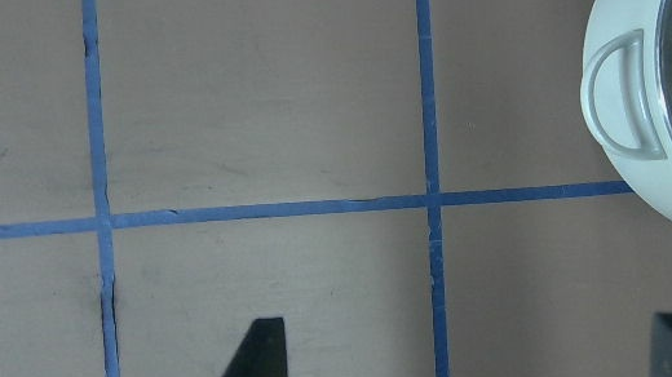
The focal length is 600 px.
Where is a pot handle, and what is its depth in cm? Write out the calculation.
Position in the image: (630, 41)
Opposite edges: (607, 43), (628, 157)
Span in pixels = sqrt((628 - 607)^2 + (157 - 43)^2) = 116 px
True span: about 6.4 cm
Depth = focal length * true span / span in pixels = 600 * 6.4 / 116 = 33.1 cm
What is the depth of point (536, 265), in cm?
44.8
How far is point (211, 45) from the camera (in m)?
0.435
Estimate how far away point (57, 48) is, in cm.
42.9
